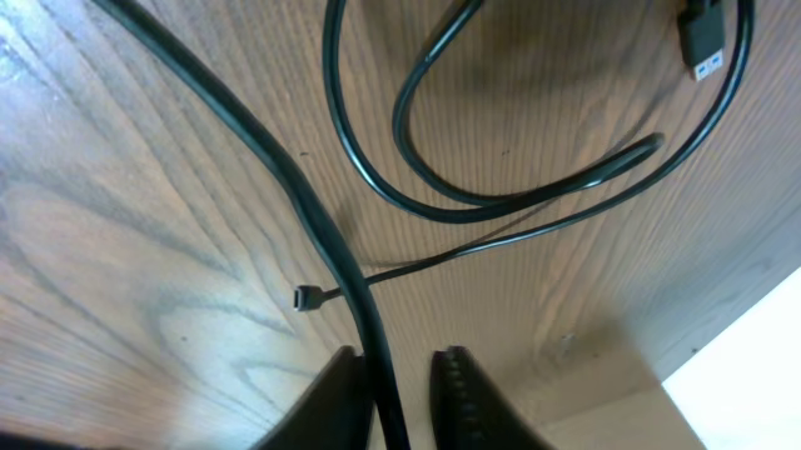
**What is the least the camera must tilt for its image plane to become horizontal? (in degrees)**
52 degrees

